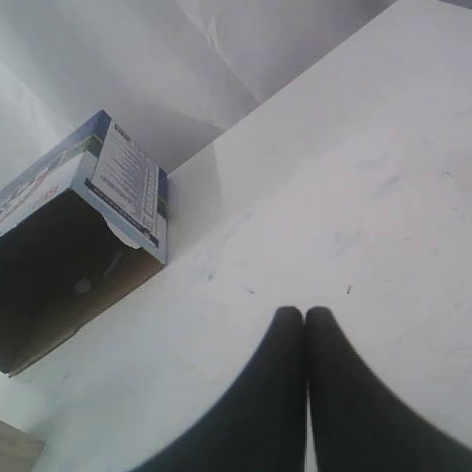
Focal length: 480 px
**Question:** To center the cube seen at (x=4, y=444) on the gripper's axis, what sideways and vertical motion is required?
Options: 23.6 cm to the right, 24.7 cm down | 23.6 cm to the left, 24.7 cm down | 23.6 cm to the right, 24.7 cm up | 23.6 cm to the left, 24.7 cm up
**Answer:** 23.6 cm to the left, 24.7 cm down

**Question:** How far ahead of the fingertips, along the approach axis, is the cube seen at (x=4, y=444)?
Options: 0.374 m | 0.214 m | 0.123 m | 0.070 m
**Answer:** 0.214 m

